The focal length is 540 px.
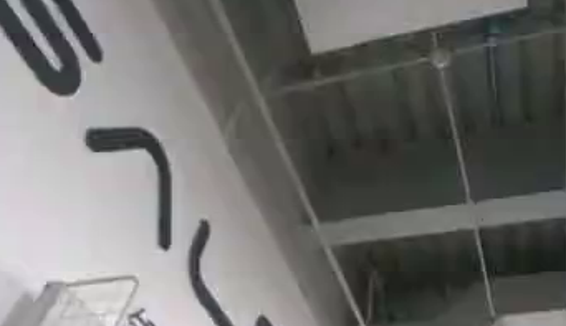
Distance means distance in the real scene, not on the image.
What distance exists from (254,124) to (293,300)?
0.689 meters

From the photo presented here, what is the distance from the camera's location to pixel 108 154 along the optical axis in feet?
3.931

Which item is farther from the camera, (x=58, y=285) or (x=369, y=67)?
(x=369, y=67)

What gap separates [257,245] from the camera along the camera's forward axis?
1824 mm

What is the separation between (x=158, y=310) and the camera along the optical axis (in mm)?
1252

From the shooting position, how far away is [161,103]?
142.3cm

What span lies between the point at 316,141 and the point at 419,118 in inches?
18.40

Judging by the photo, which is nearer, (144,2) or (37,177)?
(37,177)

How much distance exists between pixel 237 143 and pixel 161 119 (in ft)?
1.416

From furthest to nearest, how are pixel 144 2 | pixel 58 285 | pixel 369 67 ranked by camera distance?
pixel 369 67
pixel 144 2
pixel 58 285

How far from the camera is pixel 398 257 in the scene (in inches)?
102.25

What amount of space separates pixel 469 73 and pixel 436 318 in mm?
1149

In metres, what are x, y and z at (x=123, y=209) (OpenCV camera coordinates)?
(-0.345, 0.103, 1.207)

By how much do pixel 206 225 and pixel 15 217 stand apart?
63.9 centimetres

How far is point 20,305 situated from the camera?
91.9cm

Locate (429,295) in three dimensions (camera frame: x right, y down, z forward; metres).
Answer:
(0.736, 0.662, 2.592)

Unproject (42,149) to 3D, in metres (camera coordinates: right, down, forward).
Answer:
(-0.434, -0.022, 1.025)

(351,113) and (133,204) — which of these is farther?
(351,113)

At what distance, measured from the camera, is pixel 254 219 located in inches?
72.57

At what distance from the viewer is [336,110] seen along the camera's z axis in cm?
228.2

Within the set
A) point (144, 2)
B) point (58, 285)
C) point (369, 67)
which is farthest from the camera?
point (369, 67)

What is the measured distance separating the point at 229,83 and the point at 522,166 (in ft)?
3.958

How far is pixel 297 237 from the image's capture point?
2.204 m
